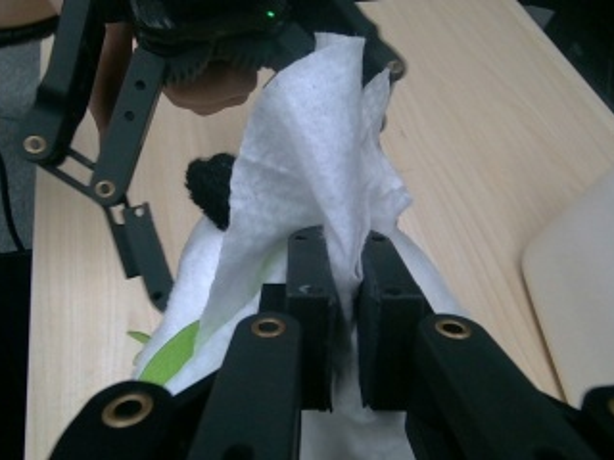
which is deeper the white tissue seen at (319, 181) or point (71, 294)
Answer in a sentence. Depth comparison of the white tissue seen at (319, 181) and point (71, 294): the farther is point (71, 294).
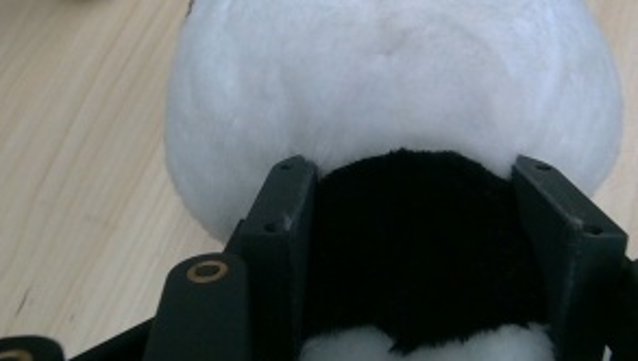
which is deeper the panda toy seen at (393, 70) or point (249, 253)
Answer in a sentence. Depth comparison of the panda toy seen at (393, 70) and point (249, 253): the farther is the panda toy seen at (393, 70).
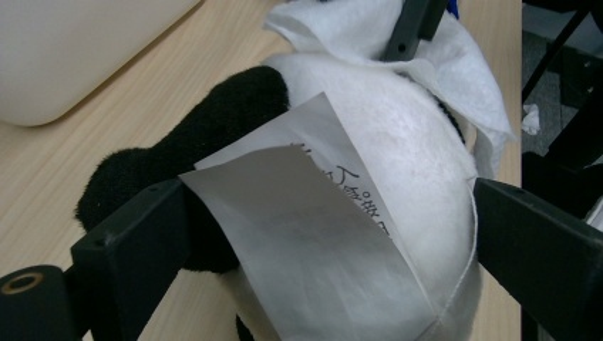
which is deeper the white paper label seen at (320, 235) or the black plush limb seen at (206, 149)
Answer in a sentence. Depth comparison of the white paper label seen at (320, 235) and the black plush limb seen at (206, 149): the farther is the black plush limb.
